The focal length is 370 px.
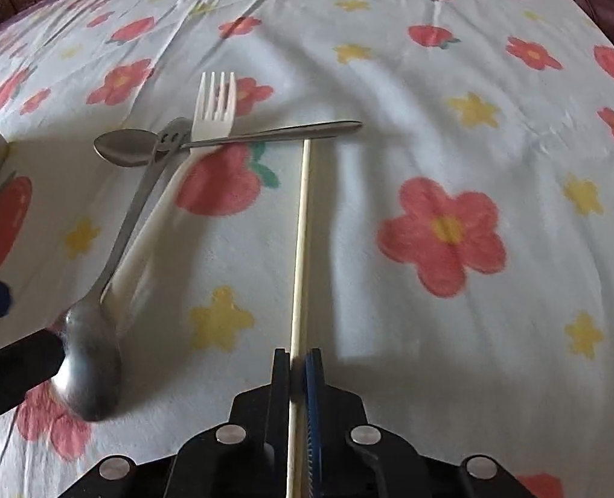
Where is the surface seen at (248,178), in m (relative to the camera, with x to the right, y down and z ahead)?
(-0.027, -0.033, 0.171)

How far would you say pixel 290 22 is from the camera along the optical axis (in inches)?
9.57

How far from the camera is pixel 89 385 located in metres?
0.12

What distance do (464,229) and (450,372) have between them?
0.199ft

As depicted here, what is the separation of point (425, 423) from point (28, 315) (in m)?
0.19

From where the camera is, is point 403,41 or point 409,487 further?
point 403,41

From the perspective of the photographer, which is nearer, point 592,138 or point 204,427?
point 204,427

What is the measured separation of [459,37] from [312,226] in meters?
0.19

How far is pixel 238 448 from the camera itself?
0.237 ft

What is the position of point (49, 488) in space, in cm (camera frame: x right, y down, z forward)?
(-11.3, 10.3, 10.8)

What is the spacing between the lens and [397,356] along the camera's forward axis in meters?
0.13

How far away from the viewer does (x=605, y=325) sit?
11.9 centimetres

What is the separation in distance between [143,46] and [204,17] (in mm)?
58

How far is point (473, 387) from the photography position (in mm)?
117

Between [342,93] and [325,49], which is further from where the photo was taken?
[325,49]

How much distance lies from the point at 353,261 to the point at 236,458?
0.09 m

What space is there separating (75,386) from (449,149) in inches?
7.79

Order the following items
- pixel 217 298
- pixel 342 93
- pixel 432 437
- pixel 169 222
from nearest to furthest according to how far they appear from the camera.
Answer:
1. pixel 432 437
2. pixel 217 298
3. pixel 169 222
4. pixel 342 93

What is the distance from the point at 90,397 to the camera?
0.12 m

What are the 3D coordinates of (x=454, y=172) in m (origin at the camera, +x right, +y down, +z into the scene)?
(0.069, -0.036, 0.162)

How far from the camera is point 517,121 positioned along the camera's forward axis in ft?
0.58

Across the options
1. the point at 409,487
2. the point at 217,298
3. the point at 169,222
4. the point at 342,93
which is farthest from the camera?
the point at 342,93

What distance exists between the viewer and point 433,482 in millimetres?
67
